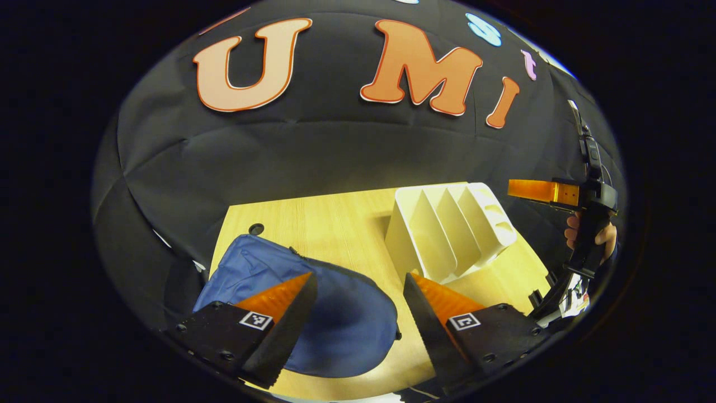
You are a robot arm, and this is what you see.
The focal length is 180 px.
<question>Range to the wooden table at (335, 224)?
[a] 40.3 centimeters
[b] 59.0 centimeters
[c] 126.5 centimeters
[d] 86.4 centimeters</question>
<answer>b</answer>
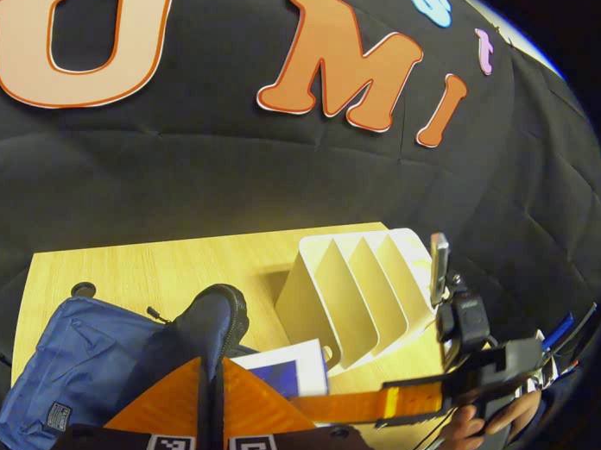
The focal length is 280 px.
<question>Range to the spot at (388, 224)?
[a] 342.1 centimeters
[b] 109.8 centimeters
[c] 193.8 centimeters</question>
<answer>b</answer>
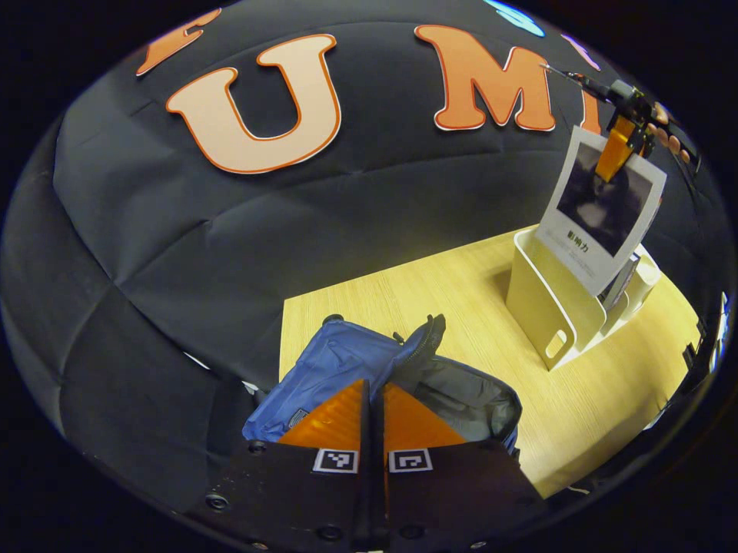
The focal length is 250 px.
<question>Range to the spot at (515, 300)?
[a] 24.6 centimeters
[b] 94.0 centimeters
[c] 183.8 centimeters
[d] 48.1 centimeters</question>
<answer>d</answer>
